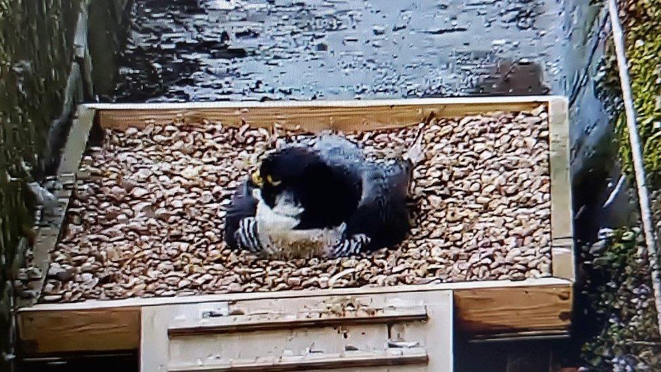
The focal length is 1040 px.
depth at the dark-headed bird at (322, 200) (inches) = 59.3
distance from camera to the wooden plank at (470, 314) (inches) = 59.5
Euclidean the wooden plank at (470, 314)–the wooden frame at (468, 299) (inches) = 0.9
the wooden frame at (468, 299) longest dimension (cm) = 76.3
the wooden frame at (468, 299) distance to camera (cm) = 150.9
